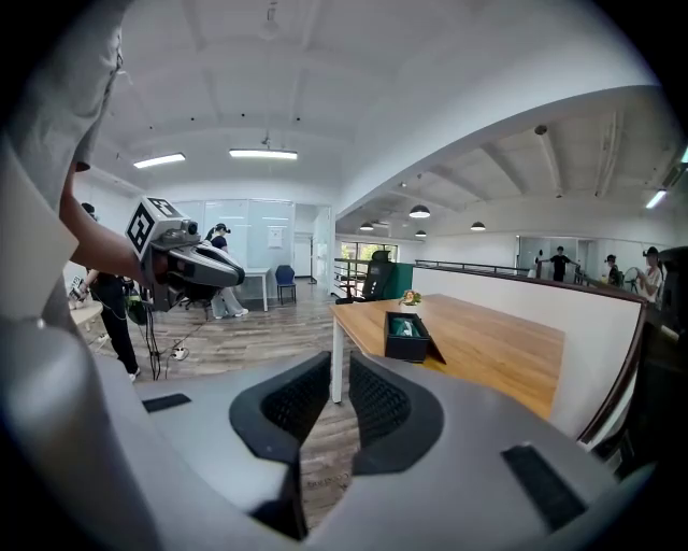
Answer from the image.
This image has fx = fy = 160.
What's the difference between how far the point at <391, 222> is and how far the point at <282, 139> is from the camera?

3.73 meters

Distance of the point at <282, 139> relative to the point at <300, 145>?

0.45 meters

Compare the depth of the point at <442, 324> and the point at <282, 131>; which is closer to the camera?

the point at <442, 324>

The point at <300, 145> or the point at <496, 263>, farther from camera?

the point at <496, 263>

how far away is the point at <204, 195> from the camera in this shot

2.90 meters

